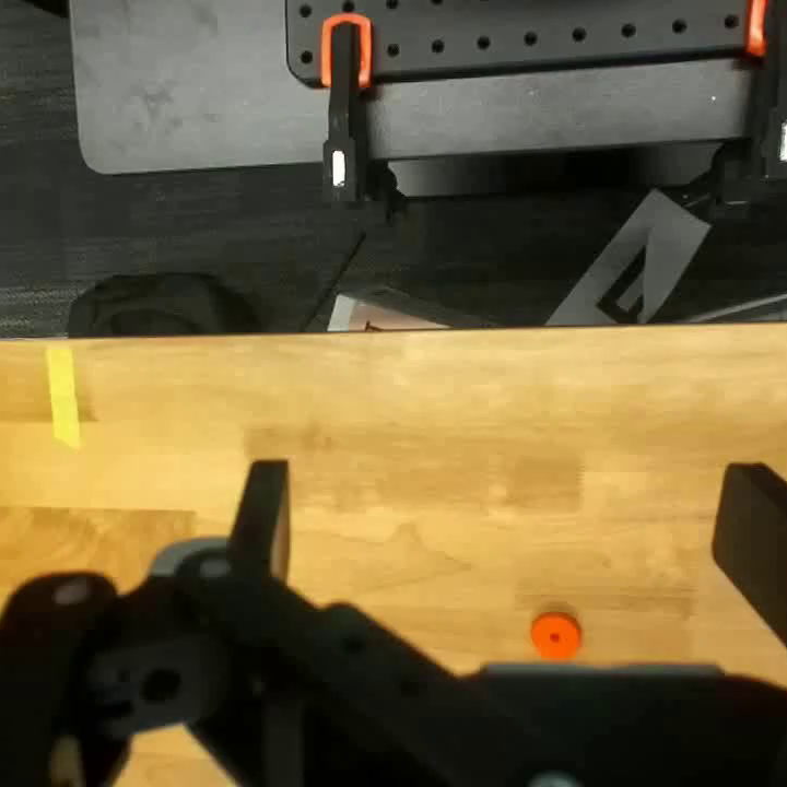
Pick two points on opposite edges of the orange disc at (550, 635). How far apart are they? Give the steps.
Real size ≈ 4.0 cm
Opposite edges: (529, 635), (583, 635)
Size in the image = 583 − 529 = 54 px
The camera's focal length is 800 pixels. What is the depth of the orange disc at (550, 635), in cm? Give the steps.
Depth = focal length × real size ÷ size in the image = 800 × 4.0 ÷ 54 = 59.3 cm
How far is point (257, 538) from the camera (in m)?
0.13
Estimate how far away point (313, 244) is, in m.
1.46
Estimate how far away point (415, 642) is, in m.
0.66
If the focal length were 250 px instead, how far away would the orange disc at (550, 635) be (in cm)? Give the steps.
Depth = focal length × real size ÷ size in the image = 250 × 4.0 ÷ 54 = 18.5 cm
